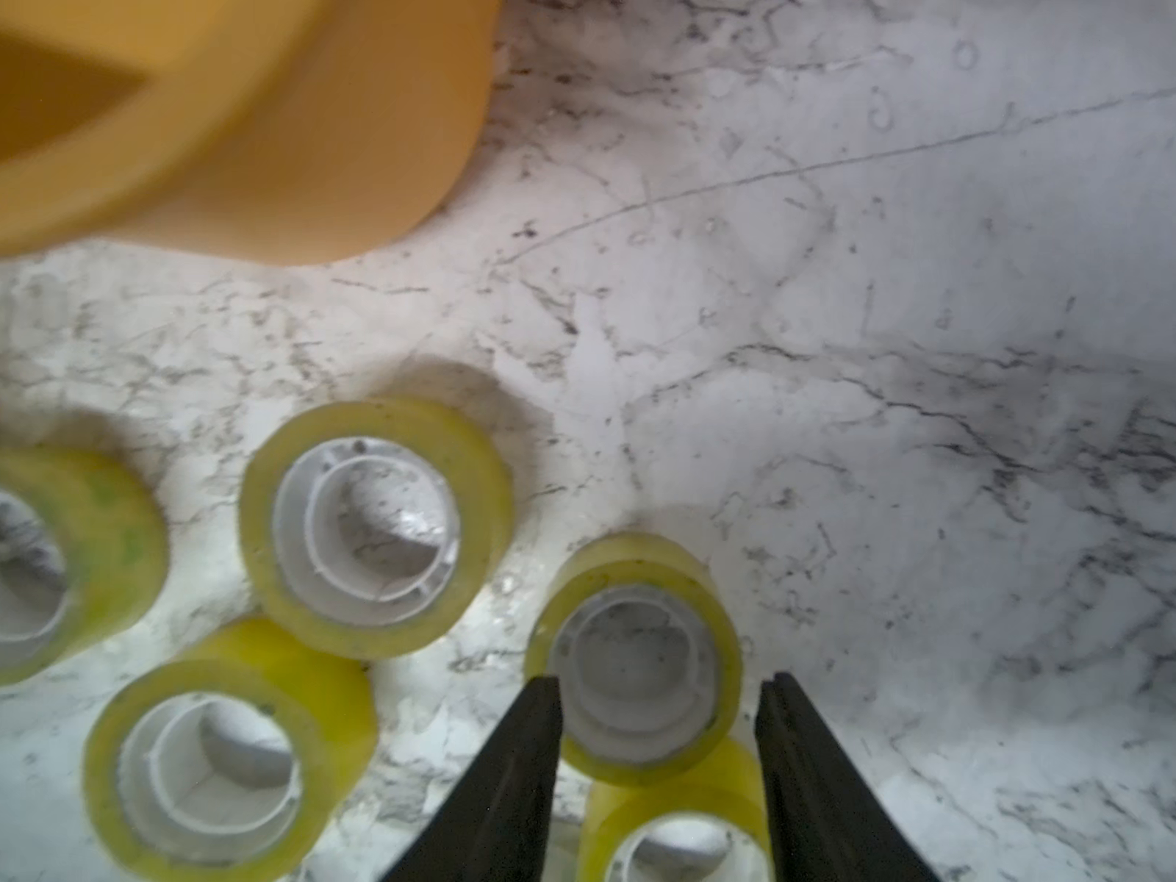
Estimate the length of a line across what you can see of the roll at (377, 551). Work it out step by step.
Real size ~ 4.8 cm
Opposite edges: (368, 399), (384, 657)
Size in pixels = sqrt((384 - 368)**2 + (657 - 399)**2) = 258 px
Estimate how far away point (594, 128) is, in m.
0.109
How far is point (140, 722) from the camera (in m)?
0.100
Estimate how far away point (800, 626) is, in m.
0.121
